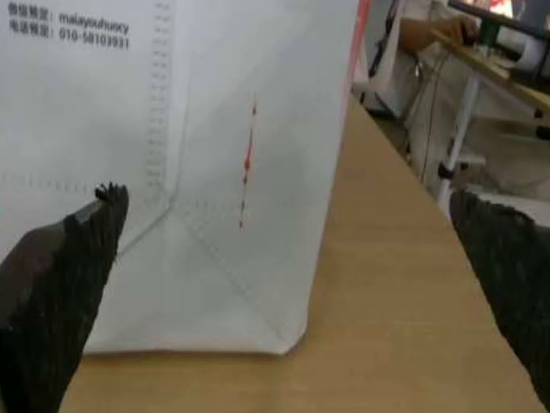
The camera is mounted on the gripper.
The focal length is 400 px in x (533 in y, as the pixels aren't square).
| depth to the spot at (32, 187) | 0.21 metres |
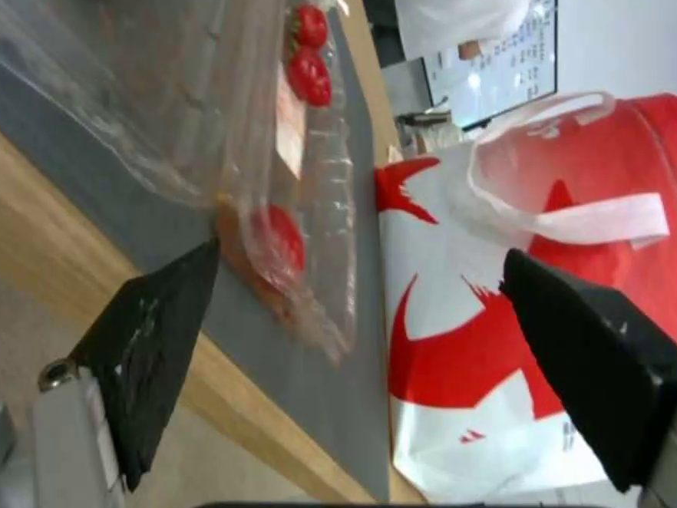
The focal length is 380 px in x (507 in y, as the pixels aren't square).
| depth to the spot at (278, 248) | 0.14 metres |
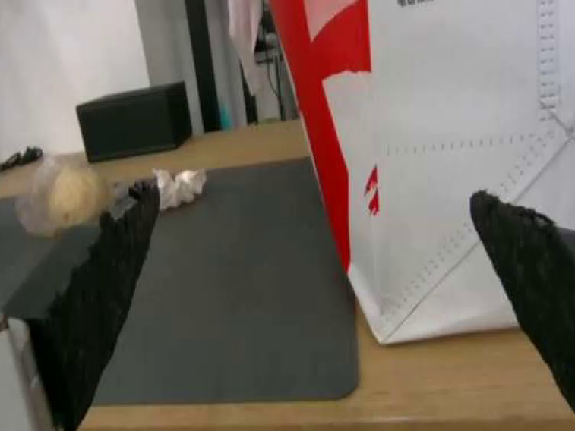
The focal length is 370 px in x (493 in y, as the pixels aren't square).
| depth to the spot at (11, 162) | 0.87 metres |
